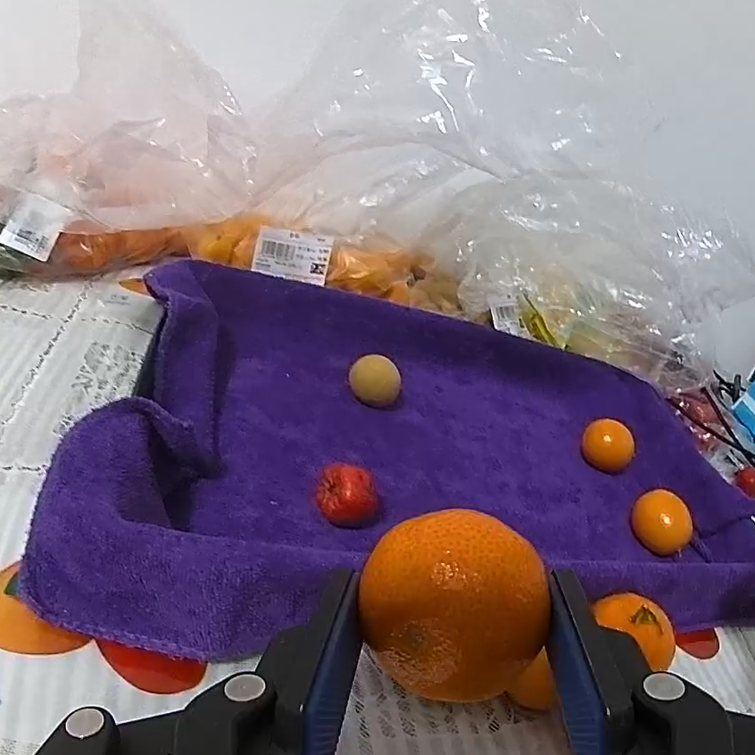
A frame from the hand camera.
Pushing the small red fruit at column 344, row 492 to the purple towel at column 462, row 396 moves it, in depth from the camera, farther
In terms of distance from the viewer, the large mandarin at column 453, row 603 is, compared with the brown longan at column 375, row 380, closer.
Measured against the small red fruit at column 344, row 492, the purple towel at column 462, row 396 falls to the right in the image.
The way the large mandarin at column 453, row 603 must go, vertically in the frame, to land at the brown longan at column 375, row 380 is up.
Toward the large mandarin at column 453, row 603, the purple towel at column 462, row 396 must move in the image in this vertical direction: down.
